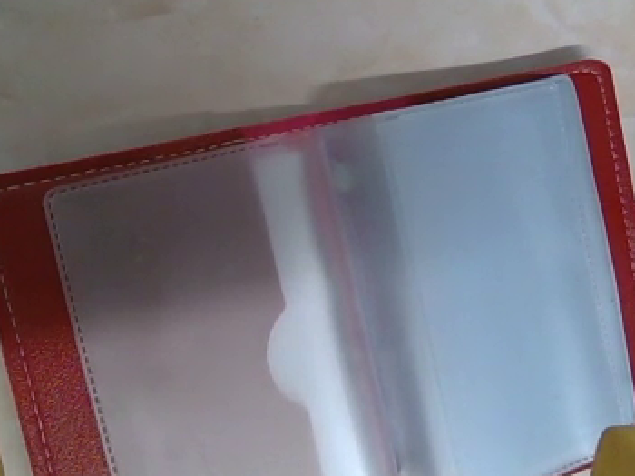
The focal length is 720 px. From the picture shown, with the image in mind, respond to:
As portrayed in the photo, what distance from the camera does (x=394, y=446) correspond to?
0.169 meters

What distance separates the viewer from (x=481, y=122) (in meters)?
0.171

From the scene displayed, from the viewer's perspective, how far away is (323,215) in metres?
0.164

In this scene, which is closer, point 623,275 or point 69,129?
point 69,129

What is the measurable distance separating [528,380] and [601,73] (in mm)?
81

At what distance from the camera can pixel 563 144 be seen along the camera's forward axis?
0.180 meters

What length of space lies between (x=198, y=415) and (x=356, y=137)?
0.070 meters

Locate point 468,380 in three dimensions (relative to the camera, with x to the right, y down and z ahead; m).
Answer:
(0.036, 0.033, 0.172)

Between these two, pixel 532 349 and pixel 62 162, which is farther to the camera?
pixel 532 349

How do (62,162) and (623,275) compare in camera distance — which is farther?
(623,275)

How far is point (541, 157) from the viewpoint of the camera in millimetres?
177

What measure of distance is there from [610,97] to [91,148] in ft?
0.431

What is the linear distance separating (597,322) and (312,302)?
7.8 centimetres

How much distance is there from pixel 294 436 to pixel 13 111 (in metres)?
0.093

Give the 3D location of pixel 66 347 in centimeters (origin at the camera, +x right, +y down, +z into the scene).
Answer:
(-5.0, 2.2, 14.1)

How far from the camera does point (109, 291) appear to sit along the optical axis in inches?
5.66

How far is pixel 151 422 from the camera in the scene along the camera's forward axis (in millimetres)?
148

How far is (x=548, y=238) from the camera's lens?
0.587 feet

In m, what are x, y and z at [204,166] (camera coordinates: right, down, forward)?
(-0.024, -0.015, 0.151)

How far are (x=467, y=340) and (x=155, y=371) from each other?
7.3 cm

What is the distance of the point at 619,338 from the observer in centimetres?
19.2
